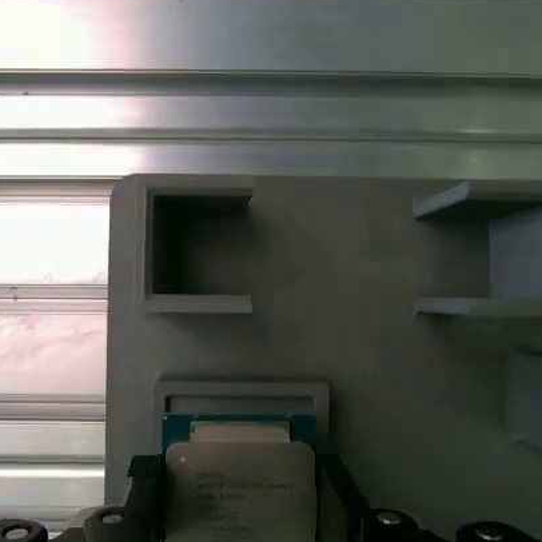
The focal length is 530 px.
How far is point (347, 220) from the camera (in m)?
0.188
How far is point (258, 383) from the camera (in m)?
0.175
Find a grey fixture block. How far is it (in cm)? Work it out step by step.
Location: (531, 222)
Edge pixels: (497, 184), (497, 317)
Apparent size = 317 - 184 = 133 px
Actual size ≈ 3.8 cm
Distance = focal length × actual size / apparent size = 530 × 3.8 / 133 = 15.1 cm
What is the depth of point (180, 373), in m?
0.185
